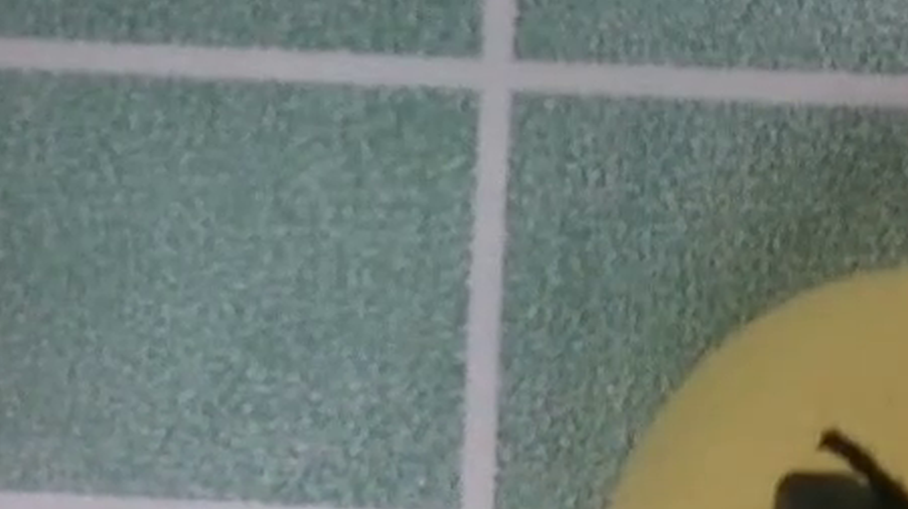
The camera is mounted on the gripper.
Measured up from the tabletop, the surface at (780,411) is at 0.021 m.
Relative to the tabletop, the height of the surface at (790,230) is 0.000 m.
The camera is 0.150 m above the tabletop.
